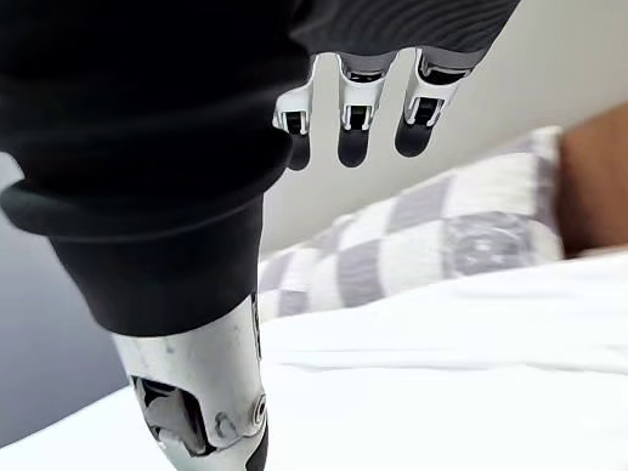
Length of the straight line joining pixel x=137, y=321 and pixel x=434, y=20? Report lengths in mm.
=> ~83 millimetres
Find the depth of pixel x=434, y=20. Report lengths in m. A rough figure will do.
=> ~0.08 metres
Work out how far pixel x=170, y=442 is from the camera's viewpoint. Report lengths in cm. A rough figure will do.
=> ~7 centimetres
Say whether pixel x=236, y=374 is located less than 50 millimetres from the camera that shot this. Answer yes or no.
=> No
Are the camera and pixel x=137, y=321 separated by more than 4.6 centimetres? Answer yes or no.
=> Yes
